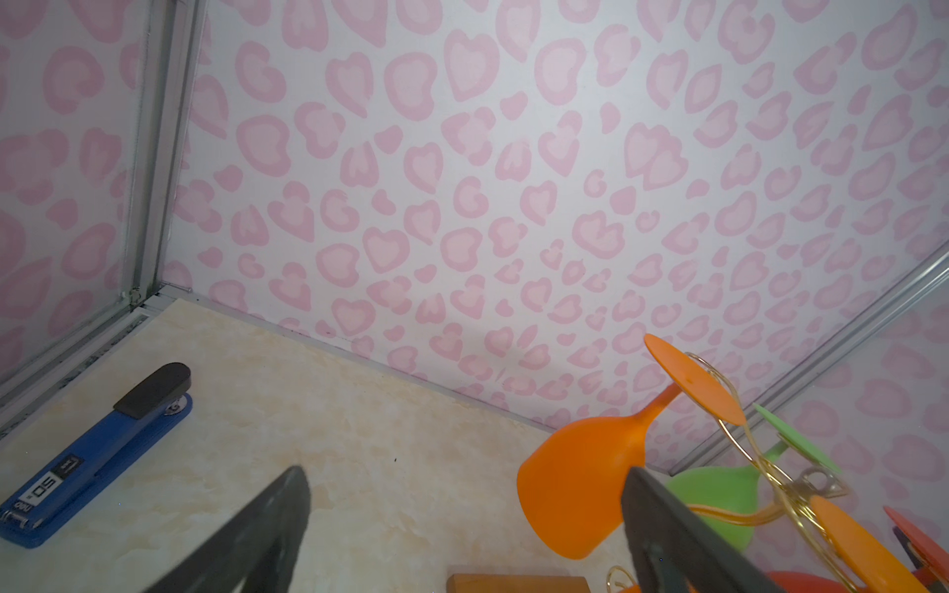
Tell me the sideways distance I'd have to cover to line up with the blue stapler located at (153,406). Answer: 0.298 meters left
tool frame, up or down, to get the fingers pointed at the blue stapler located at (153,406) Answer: Down
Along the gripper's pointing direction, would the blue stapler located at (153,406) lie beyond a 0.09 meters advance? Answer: Yes
